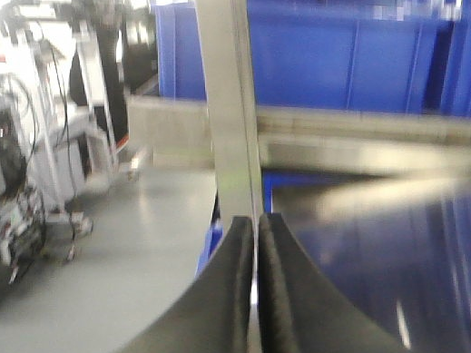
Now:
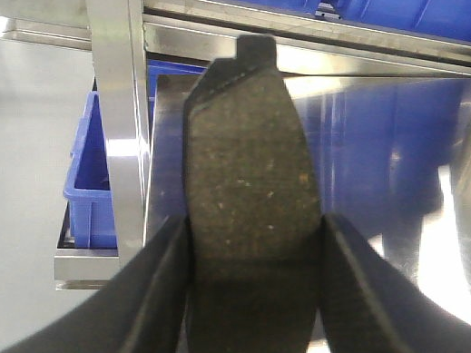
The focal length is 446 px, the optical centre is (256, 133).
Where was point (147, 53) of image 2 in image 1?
[262, 167]
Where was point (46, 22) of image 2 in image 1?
[177, 149]
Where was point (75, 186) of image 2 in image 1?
hidden
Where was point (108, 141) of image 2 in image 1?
hidden
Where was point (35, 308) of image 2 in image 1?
out of view
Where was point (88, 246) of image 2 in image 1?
out of view
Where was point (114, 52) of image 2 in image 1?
[233, 166]
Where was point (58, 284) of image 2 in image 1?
out of view
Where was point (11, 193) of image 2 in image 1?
hidden
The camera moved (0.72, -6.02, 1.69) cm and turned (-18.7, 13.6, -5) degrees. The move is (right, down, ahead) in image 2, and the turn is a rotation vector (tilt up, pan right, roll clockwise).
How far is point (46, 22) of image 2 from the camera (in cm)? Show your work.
In image 1: (177, 149)
Lens distortion: small
With the camera's turn undone = (177, 149) rotated by (18.7, -13.6, 5) degrees = (59, -19)
Disparity in y = -19 - 22 = -41 px
Pixels from centre = -19 - 133 = -152 px
Depth = (focal length * move down - pixels from centre * move ahead) / disparity = (446 * (-6.02) - (-152) * 1.69) / (-41) = (-2684.92 - (-256.88)) / (-41) = -2428.04 / (-41) = 59.2 cm
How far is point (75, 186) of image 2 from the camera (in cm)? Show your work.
In image 1: hidden, so can't triangulate
Estimated depth ~ 85.9 cm
